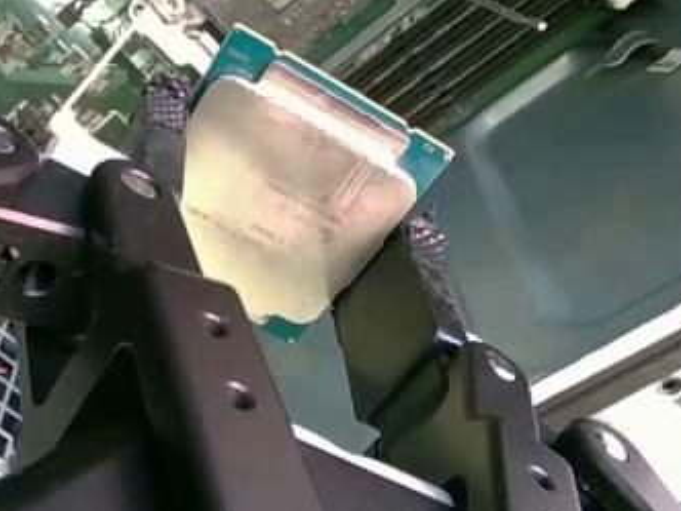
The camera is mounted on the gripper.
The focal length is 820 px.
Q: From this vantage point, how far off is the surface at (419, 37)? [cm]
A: 31.2
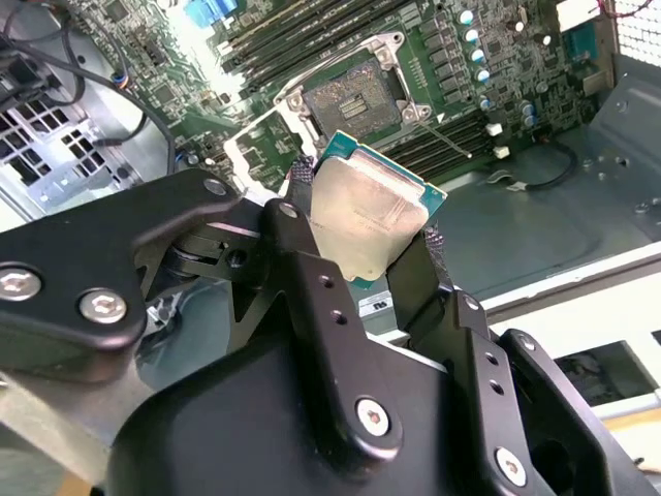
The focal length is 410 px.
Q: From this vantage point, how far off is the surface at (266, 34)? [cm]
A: 27.6
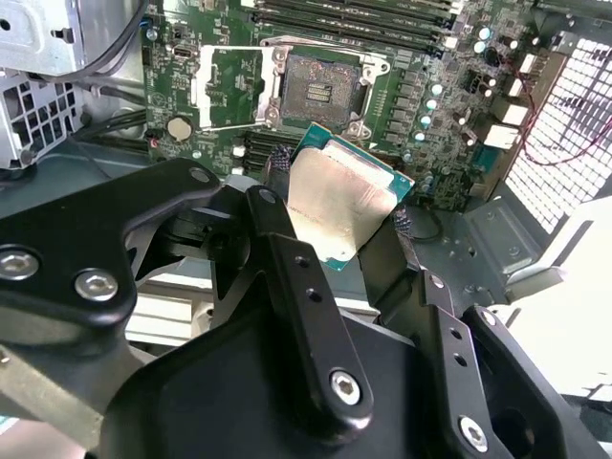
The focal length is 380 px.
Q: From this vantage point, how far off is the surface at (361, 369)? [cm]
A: 6.8
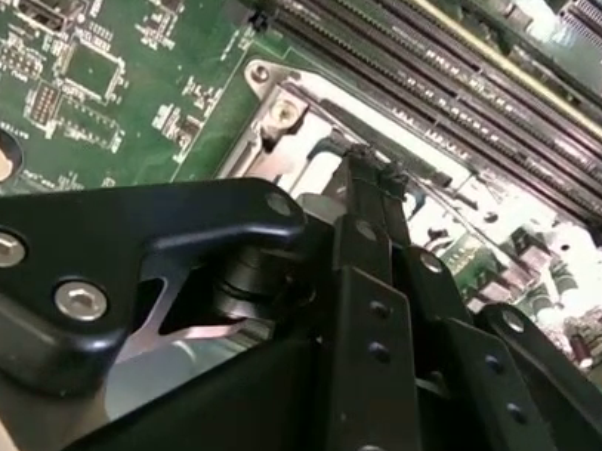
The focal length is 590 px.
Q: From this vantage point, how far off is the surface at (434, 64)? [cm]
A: 17.3
